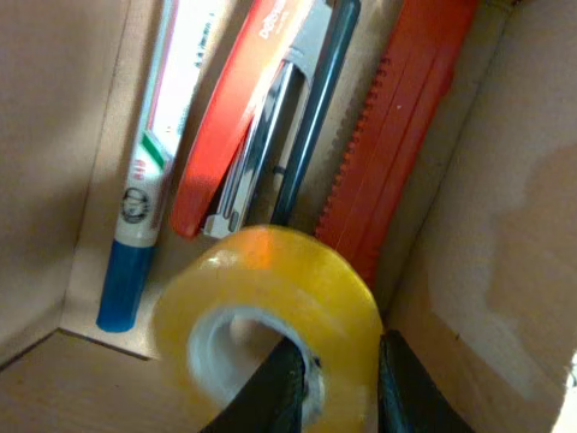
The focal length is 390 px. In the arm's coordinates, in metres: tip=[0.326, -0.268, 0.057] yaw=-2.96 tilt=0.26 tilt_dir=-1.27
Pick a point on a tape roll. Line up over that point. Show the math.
Tape roll: pixel (272, 286)
Going straight down, the gripper lands at: (331, 355)
Offset right in the picture ≈ -0.013 m
Offset up in the picture ≈ 0.019 m
Picture right, in the arm's axes = (cos(yaw), sin(yaw)) = (cos(-2.96), sin(-2.96)) = (-0.984, -0.181)
Picture up, in the arm's axes = (-sin(yaw), cos(yaw)) = (0.181, -0.984)
Move = offset right × picture right + offset up × picture up = -0.013 × (-0.984, -0.181) + 0.019 × (0.181, -0.984) = (0.016, -0.016) m
New position = tip + move = (0.326, -0.268) + (0.016, -0.016) = (0.342, -0.284) m
Length of the move = √(0.016² + (-0.016)²) = 0.023 m
Lined up before moving (within 0.02 m)? 0.023 ≥ 0.02, so no
